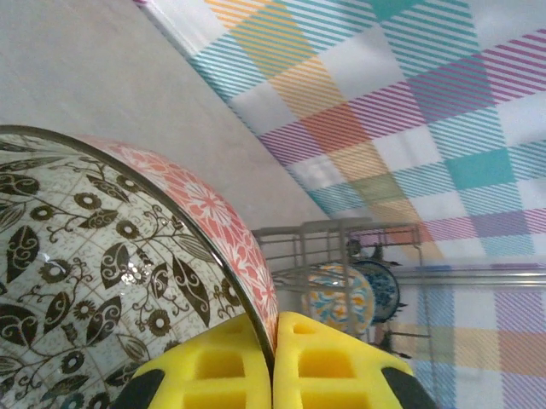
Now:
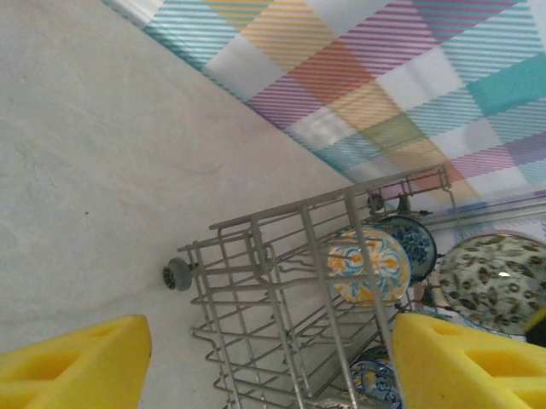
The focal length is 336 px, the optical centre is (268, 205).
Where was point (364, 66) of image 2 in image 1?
[364, 127]
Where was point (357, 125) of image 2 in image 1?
[349, 175]
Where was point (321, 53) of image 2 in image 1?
[330, 110]
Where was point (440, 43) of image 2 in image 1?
[427, 123]
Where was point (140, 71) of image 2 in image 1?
[178, 93]
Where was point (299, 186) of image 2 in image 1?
[289, 218]
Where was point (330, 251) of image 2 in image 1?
[309, 280]
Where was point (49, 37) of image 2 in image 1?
[114, 52]
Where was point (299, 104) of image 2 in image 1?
[303, 147]
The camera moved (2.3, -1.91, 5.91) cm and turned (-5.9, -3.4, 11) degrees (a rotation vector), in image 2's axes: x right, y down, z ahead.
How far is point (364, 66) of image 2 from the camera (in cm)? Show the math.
Match in image 1: (364, 127)
Lens distortion: small
With the camera's turn undone = (364, 127) rotated by (5.9, 3.4, -11) degrees = (368, 68)
Shift in x = 368 - 364 = 4 px, too small to triangulate
Estimated depth: about 44.6 cm
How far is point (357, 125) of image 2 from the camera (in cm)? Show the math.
Match in image 1: (349, 175)
Lens distortion: small
With the camera's turn undone = (349, 175) rotated by (5.9, 3.4, -11) degrees = (361, 122)
Shift in x = 361 - 357 = 4 px, too small to triangulate
Estimated depth: about 56.1 cm
